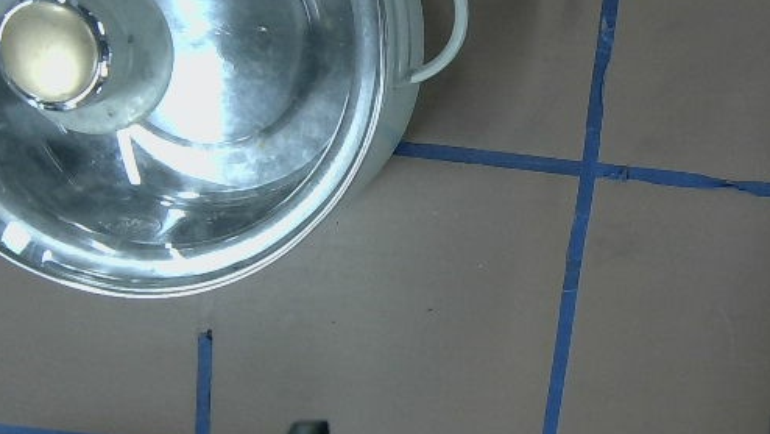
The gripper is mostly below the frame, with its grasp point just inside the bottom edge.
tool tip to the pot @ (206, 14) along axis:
249 millimetres
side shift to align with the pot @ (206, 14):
left 169 millimetres
